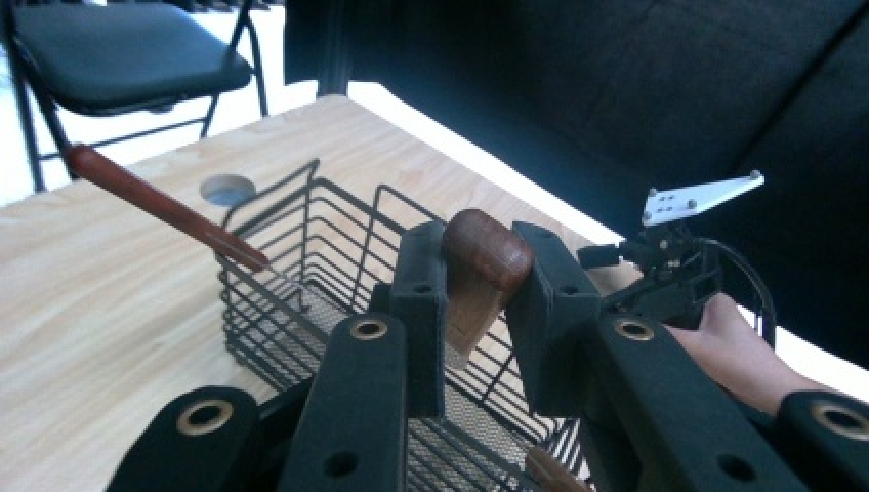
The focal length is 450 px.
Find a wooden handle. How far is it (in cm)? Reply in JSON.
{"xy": [89, 162], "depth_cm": 16.0}
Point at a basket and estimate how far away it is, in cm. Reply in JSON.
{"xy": [324, 257], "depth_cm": 37.7}
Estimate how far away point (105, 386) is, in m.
0.277
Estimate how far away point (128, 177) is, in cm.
17.1
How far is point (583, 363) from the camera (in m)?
0.077
